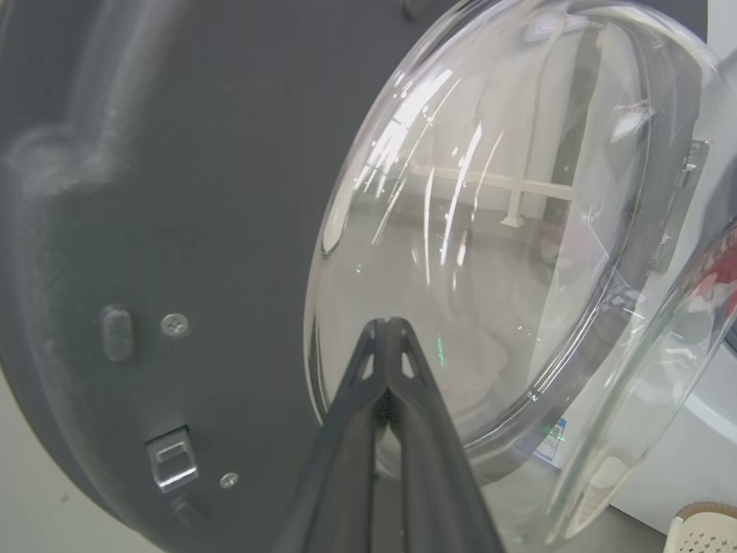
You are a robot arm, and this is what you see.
**Would you say the surface at (725, 406) sits under 30 centimetres away from the camera?
(A) No
(B) Yes**
A

**Give me the depth of the surface at (694, 528).
(A) 44.7 centimetres
(B) 31.7 centimetres**
A

**please estimate depth for the surface at (736, 433)
(A) 64.1 centimetres
(B) 165.3 centimetres
(C) 39.9 centimetres
(D) 102.9 centimetres**
C

